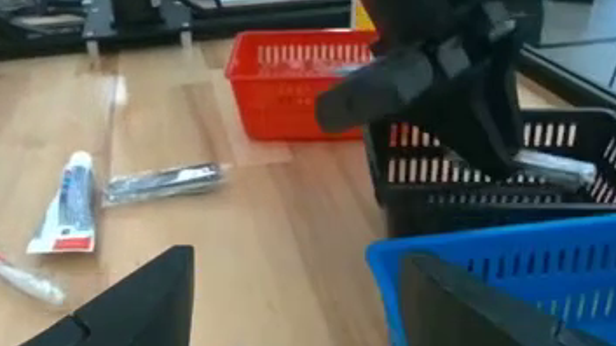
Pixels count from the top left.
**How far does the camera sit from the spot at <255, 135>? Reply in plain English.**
From where the picture was taken, the spot at <255, 135> is about 0.439 meters away.

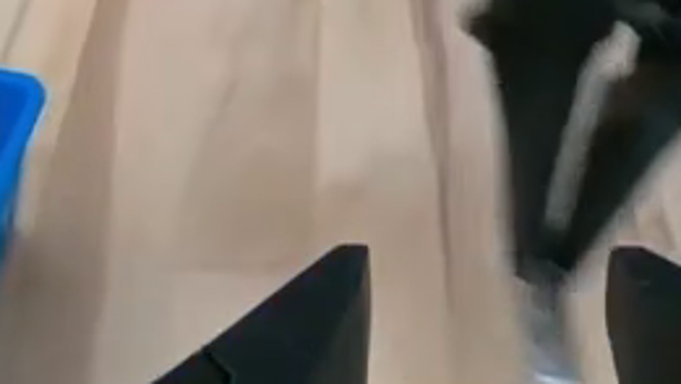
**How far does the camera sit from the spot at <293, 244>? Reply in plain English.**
From where the picture was taken, the spot at <293, 244> is about 0.296 meters away.

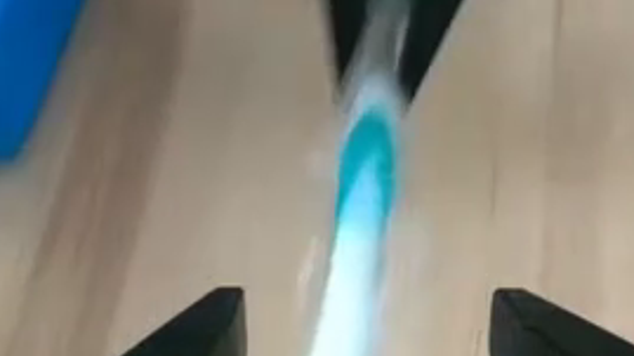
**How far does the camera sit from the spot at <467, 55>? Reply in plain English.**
From where the picture was taken, the spot at <467, 55> is about 0.233 meters away.

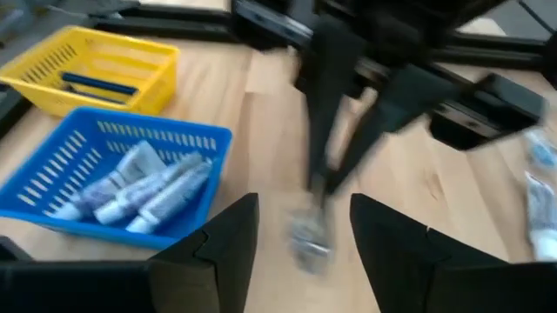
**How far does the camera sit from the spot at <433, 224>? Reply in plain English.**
From where the picture was taken, the spot at <433, 224> is about 0.274 meters away.

